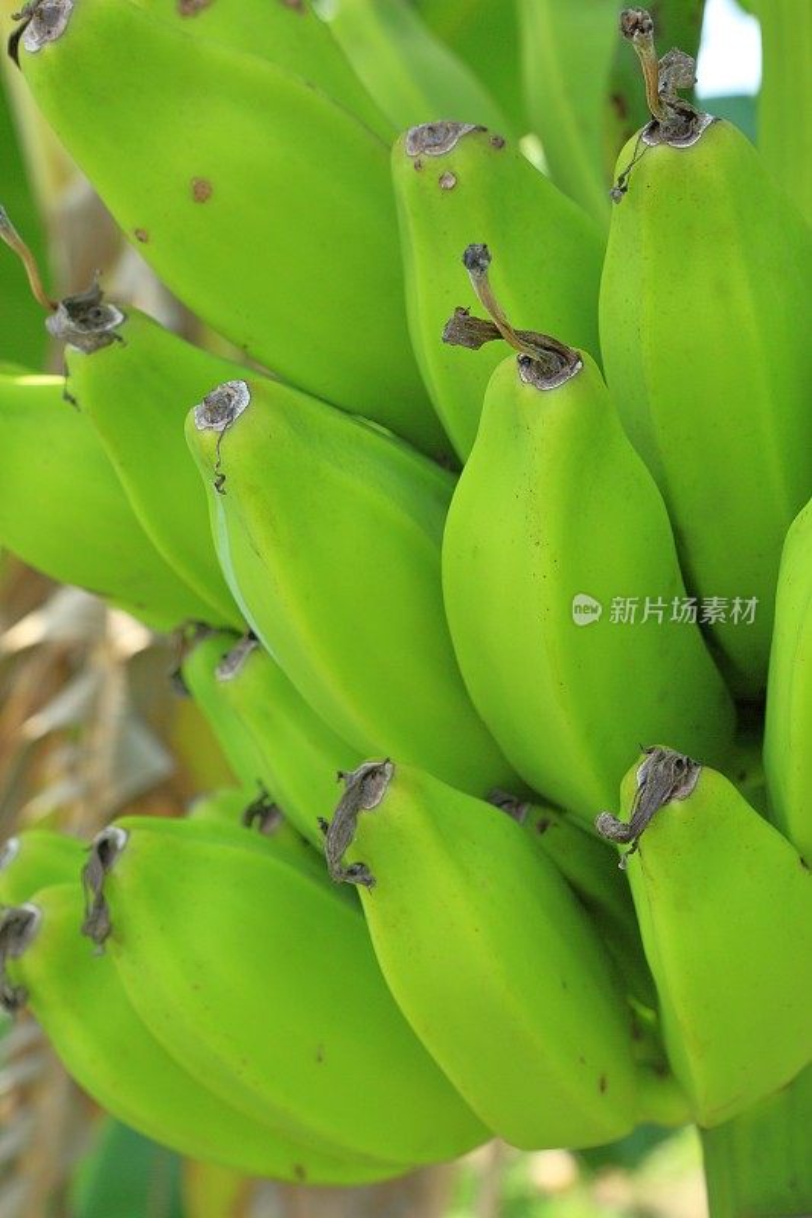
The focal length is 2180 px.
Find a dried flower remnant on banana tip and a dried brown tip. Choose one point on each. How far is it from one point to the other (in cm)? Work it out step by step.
Dried flower remnant on banana tip: pixel (660, 95), depth ≈ 36.0 cm
Dried brown tip: pixel (529, 343), depth ≈ 35.1 cm
Offset in the image plane ≈ 4.7 cm
Depth offset = 36.0 − 35.1 = 0.9 cm
Total distance = √(offset in the image plane² + depth offset²) = √(4.7² + 0.9²) = 4.8 cm
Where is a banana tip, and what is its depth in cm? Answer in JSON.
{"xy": [436, 137], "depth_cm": 38.9}
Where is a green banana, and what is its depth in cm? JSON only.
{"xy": [558, 567], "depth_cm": 35.6}
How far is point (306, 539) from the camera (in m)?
0.369
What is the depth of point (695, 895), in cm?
34.9
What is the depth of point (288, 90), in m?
0.411
